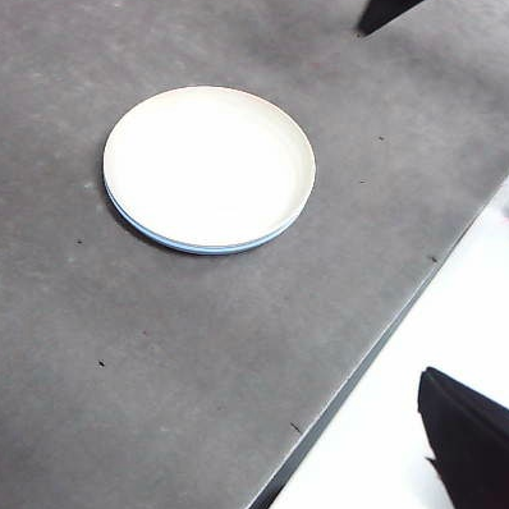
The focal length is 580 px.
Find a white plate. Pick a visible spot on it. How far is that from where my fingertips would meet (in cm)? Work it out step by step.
Where the fingertips would meet: pixel (211, 386), depth ≈ 12.3 cm
White plate: pixel (210, 169), depth ≈ 57.3 cm
Ahead = object depth − fingertip depth = 57.3 − 12.3 = 45.0 cm
Right of the fingertips ≈ 0.3 cm
Down from the fingertips ≈ -10.7 cm
Distance = √(ahead² + right² + down²) = √(45.0² + 0.3² + (-10.7)²) = 46.3 cm
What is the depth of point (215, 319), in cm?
49.0
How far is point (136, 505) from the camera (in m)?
0.401
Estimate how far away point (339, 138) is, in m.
0.633
